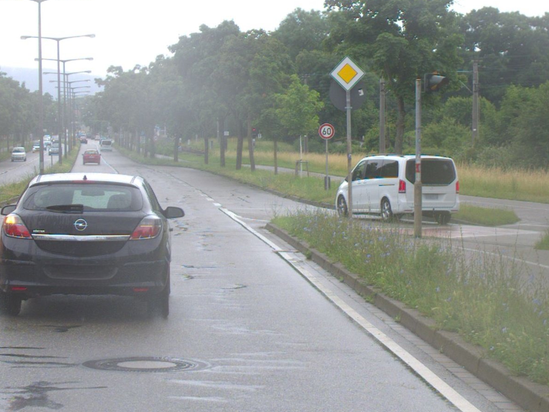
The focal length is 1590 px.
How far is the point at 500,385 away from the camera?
37.1ft

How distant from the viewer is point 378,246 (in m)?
21.4

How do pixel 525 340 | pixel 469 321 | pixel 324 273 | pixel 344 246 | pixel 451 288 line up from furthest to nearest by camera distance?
pixel 344 246 → pixel 324 273 → pixel 451 288 → pixel 469 321 → pixel 525 340

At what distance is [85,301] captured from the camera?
47.3ft

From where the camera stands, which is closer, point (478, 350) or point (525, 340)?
point (525, 340)

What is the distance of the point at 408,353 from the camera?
13135 millimetres

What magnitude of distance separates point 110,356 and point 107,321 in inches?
99.9

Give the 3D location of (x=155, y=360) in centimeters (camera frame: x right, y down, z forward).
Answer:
(-92, 119, 1228)

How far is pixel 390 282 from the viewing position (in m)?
18.6

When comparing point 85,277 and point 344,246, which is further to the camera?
point 344,246

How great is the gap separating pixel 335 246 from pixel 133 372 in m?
14.5

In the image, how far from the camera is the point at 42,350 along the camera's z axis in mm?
12954

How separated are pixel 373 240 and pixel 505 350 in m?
10.0

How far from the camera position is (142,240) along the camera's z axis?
571 inches

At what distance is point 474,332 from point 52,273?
3848 mm

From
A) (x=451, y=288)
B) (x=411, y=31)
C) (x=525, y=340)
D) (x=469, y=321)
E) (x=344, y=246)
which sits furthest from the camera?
(x=411, y=31)

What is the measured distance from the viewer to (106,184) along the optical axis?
585 inches

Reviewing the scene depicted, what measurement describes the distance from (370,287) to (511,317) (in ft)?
22.4

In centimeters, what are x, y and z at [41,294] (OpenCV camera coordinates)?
(-213, 81, 1447)

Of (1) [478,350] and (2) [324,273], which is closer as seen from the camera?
(1) [478,350]

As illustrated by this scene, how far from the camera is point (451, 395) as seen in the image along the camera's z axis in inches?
434

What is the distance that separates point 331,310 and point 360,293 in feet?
7.31

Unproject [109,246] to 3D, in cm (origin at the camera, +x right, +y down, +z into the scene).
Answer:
(-151, 37, 1448)
